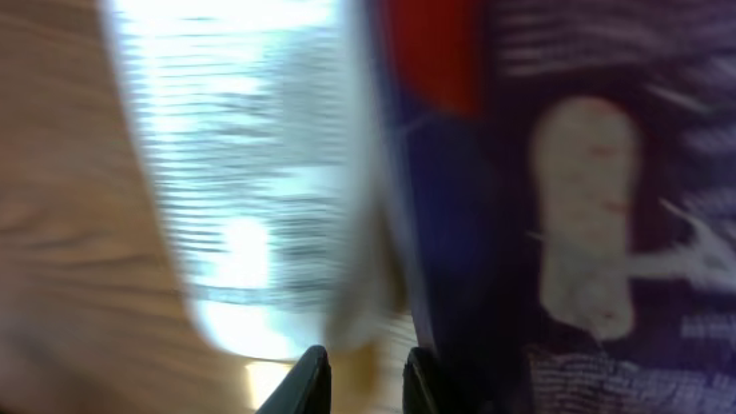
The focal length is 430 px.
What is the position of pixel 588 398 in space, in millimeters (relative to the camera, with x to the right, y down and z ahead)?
(63, 55, 122)

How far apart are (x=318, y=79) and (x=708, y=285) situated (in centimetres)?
10.5

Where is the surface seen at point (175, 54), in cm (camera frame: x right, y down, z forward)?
(-4.0, -3.2, 9.0)

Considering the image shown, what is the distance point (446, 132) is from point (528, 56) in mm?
25

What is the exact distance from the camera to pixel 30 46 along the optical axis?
0.162 meters

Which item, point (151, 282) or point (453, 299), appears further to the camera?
point (151, 282)

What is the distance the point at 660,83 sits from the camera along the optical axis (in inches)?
3.77

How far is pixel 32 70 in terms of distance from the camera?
167mm

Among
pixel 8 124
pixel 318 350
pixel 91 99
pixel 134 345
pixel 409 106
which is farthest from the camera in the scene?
pixel 134 345

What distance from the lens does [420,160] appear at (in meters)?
0.113

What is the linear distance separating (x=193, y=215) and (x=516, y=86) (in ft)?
0.269

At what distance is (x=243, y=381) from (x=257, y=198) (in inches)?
4.95

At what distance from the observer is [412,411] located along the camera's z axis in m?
0.086

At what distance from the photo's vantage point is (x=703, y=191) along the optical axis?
100 millimetres

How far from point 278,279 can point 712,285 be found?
105 mm

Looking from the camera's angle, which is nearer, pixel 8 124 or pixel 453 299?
pixel 453 299

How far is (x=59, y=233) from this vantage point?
20.0cm

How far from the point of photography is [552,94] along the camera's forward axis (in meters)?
0.102

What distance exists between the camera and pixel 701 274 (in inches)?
4.15

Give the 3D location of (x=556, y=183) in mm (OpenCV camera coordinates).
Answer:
(47, -6, 109)

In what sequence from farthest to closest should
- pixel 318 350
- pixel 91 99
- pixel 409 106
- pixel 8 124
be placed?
pixel 8 124
pixel 91 99
pixel 409 106
pixel 318 350

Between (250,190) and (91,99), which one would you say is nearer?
(250,190)

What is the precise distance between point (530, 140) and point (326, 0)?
0.191 feet
